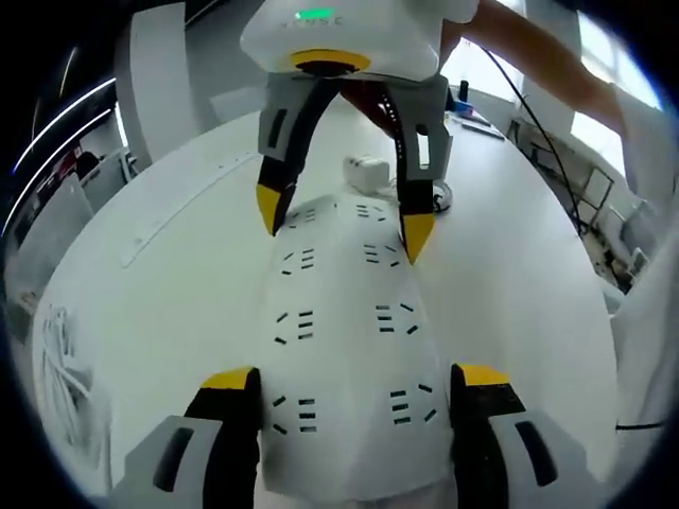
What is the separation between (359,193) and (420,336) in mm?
180

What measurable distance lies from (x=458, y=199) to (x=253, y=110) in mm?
1418

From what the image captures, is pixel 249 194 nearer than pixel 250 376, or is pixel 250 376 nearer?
pixel 250 376

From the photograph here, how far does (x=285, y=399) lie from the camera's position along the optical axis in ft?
0.29

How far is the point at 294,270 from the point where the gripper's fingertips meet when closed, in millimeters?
57

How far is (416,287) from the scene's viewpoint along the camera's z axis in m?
0.13

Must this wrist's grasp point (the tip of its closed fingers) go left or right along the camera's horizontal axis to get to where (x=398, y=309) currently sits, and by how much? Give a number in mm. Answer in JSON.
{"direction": "right", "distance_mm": 29}

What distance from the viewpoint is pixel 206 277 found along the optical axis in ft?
0.55

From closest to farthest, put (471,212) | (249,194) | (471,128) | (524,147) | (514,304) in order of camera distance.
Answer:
(514,304) → (471,212) → (249,194) → (471,128) → (524,147)

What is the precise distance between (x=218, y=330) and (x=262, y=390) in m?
0.07

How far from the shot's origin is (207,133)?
680mm

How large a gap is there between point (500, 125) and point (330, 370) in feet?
8.52

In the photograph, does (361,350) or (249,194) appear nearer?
(361,350)

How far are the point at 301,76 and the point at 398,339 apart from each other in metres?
0.15

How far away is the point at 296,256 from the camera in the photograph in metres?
0.14

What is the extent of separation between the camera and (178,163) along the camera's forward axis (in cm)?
42.6

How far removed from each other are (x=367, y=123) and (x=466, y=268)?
0.49 metres

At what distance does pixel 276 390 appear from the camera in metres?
0.09

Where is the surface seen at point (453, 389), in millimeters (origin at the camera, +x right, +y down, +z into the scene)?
(52, 63, 92)

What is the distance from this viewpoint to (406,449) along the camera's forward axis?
0.07 meters

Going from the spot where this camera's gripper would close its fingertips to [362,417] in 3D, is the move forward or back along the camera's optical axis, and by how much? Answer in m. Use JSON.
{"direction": "back", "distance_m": 0.043}

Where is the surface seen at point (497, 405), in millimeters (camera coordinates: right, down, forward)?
(60, 57, 63)

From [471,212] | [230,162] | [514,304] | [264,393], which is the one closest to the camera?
[264,393]

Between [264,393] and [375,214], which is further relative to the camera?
[375,214]

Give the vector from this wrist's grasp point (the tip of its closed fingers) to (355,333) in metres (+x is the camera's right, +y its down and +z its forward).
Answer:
(0.006, -0.017, -0.017)

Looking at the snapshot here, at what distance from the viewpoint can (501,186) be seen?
0.902 feet

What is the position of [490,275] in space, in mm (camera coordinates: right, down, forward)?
(118, 8, 162)
